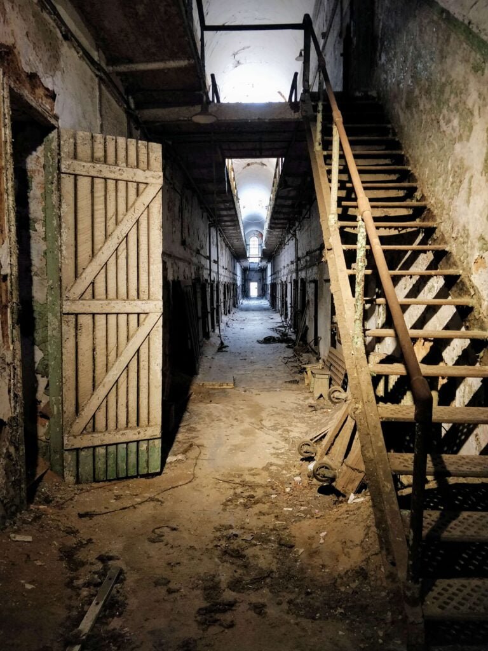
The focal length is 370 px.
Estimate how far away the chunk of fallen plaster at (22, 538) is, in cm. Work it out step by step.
Edge pixels: (10, 537), (32, 539)
Real size: about 18.7 cm
Size in the image = sqrt((32 - 10)^2 + (539 - 537)^2) = 22 px
Distance = focal length * real size / size in the image = 370 * 18.7 / 22 = 314.5 cm
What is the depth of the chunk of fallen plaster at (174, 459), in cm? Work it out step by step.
Edge pixels: (166, 460), (185, 456)
Real size: about 26.8 cm
Size in the image = sqrt((185 - 166)^2 + (460 - 456)^2) = 19 px
Distance = focal length * real size / size in the image = 370 * 26.8 / 19 = 521.9 cm
